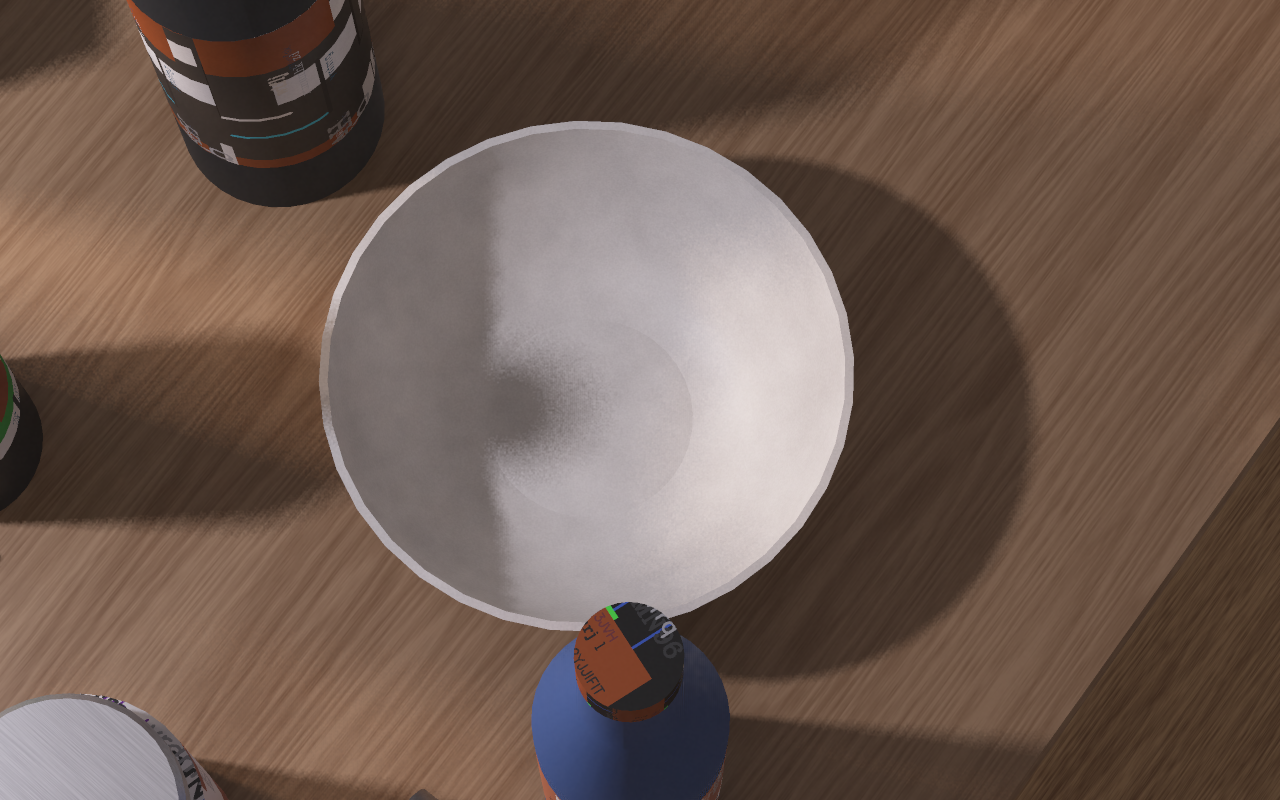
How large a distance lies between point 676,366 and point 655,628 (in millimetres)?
270

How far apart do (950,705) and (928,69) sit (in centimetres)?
24.1

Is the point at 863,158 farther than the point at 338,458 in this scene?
Yes

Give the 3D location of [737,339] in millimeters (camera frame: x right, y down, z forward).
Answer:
(35, -22, 1033)

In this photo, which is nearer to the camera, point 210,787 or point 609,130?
point 210,787

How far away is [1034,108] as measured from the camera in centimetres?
107.3

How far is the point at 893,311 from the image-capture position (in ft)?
3.45

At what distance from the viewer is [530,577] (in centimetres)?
100.1

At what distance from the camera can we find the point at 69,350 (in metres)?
1.05

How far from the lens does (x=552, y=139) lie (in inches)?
39.70

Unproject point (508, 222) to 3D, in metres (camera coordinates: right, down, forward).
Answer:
(-0.047, -0.064, 1.032)

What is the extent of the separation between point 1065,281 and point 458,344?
0.22 m

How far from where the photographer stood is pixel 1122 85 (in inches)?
42.36

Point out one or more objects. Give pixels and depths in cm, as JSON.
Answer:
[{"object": "bowl", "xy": [586, 374], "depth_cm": 103.9}]

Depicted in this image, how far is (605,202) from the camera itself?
3.387 ft

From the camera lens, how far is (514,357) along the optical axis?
1041 mm

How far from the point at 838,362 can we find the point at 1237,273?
0.553ft
